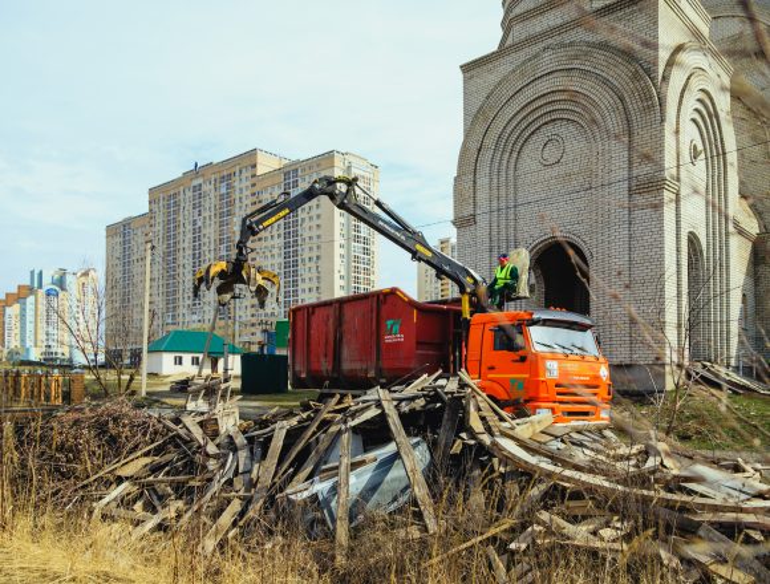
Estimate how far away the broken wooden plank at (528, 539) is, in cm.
518.9
